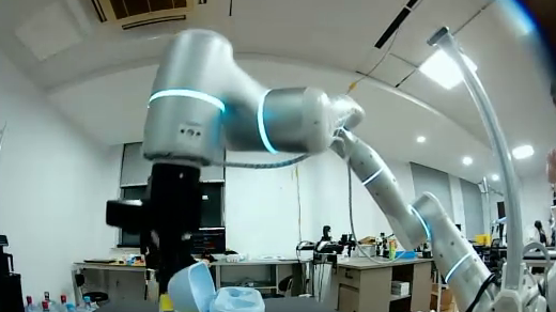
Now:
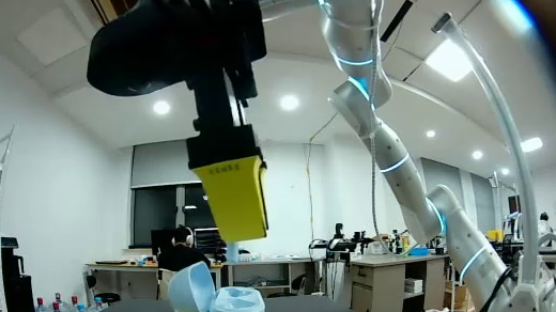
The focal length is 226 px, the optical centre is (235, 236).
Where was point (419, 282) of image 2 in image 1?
[406, 285]
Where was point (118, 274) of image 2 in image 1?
[106, 273]
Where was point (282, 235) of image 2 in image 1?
[270, 236]
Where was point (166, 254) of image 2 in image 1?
[154, 254]
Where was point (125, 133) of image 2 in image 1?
[116, 131]
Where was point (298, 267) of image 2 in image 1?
[285, 268]
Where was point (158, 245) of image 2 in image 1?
[147, 244]
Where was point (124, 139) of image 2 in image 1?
[115, 137]
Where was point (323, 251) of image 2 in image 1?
[310, 253]
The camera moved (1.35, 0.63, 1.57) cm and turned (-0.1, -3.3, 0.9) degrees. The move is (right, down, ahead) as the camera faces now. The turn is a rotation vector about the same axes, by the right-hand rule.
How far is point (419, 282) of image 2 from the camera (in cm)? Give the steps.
Match in image 1: (406, 285)
Lens distortion: too large to triangulate
Estimated depth ≈ 148.8 cm
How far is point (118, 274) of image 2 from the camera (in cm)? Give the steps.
Match in image 1: (106, 273)
Lens distortion: too large to triangulate
Estimated depth ≈ 276.4 cm
